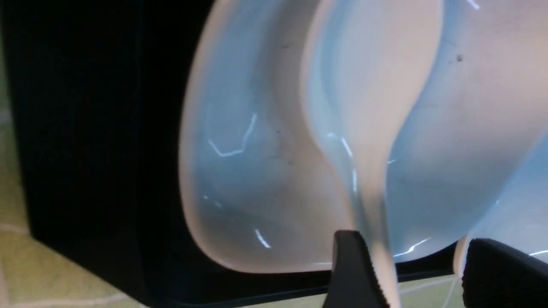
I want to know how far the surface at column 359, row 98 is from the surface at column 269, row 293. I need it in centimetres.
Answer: Somewhere around 9.3 centimetres.
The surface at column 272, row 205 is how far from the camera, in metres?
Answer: Roughly 0.140 metres from the viewpoint.
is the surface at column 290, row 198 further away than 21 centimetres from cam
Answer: no
